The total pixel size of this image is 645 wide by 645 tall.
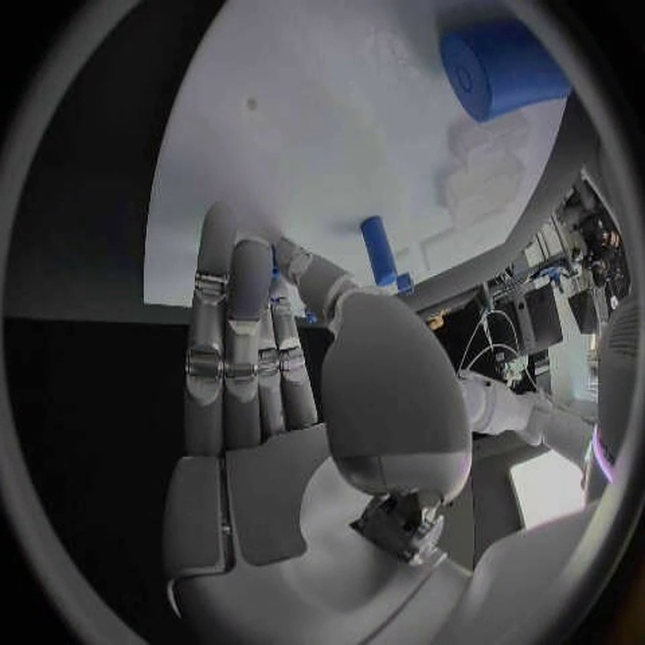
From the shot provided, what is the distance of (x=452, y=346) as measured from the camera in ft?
7.488

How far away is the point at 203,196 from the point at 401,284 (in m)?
0.242

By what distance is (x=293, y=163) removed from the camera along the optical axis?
0.078 metres

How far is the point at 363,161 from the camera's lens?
8.6 centimetres

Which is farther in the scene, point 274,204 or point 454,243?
point 454,243

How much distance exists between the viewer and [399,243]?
17.5 cm

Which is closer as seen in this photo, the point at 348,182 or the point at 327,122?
the point at 327,122

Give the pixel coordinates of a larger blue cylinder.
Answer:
[499,70]

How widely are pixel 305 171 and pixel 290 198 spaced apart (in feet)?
0.060

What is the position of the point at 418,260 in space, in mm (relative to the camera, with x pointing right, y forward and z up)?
(138, 218, 68)

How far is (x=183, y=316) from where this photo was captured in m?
0.215

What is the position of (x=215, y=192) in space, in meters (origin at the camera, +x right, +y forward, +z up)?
(-0.054, 0.078, 0.055)

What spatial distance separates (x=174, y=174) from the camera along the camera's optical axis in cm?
5.8

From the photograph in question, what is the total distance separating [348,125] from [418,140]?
1.73 inches

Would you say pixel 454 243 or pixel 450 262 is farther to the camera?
pixel 450 262

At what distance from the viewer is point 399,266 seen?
0.224 meters

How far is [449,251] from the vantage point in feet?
0.671

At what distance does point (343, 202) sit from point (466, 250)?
9.15 inches

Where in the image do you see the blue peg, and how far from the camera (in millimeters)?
(379, 245), 110 millimeters
